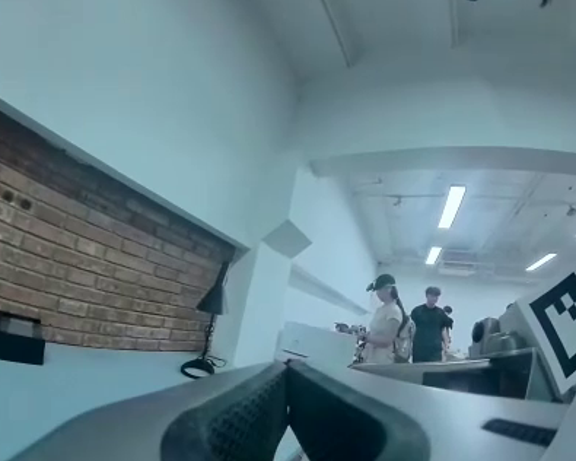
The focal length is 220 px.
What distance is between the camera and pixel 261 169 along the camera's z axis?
1453mm

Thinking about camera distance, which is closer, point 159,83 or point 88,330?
point 88,330

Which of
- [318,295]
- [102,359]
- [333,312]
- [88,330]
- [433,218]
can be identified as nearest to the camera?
[102,359]

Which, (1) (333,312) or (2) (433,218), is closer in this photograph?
(1) (333,312)

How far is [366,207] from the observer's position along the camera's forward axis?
372.2 cm

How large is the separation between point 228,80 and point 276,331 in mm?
1630

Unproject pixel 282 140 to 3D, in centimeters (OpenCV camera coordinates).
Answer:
(-4.3, -70.0, 167.4)

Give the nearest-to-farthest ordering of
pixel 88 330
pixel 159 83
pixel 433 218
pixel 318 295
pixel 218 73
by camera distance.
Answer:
pixel 88 330
pixel 159 83
pixel 218 73
pixel 318 295
pixel 433 218

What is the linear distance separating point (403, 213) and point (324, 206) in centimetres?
204.5

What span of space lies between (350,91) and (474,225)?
363.1cm

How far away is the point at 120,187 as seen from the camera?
791 millimetres

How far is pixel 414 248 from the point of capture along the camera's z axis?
15.762 feet

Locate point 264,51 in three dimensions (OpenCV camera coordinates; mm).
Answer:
(-170, -1376, 1463)

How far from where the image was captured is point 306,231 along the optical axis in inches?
59.28

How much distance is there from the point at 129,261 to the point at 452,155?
188.0cm

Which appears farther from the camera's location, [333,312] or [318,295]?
[333,312]

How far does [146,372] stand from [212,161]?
3.249 feet

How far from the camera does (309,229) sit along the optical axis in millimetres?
1545

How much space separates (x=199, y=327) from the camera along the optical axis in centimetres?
111.9

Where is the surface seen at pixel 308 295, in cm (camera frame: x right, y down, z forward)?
(23.6, 74.0, 244.2)

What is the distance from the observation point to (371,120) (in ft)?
4.83

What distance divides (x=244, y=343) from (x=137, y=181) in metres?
0.99

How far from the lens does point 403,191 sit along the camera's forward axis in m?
3.15
